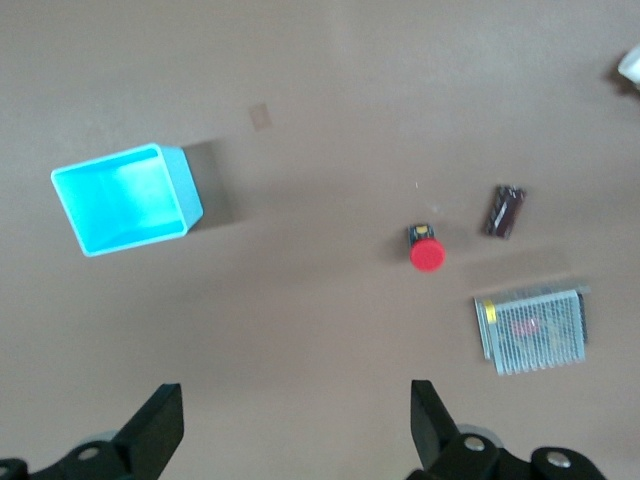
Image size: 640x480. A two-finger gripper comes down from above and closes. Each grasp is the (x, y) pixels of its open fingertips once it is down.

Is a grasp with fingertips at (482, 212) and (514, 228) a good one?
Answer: Yes

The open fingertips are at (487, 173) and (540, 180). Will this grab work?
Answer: No

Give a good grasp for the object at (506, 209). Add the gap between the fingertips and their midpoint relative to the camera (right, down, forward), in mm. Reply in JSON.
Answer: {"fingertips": [[483, 205], [521, 213]], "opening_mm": 48, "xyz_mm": [219, -42, 473]}

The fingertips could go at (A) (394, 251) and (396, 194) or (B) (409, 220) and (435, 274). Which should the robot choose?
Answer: B

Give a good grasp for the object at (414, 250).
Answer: [[400, 257], [447, 237]]

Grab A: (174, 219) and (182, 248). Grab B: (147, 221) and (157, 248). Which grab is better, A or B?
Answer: B

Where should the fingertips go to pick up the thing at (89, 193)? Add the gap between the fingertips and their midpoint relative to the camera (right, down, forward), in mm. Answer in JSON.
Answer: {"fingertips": [[145, 225], [153, 246]], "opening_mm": 28, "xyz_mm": [-224, -11, 497]}

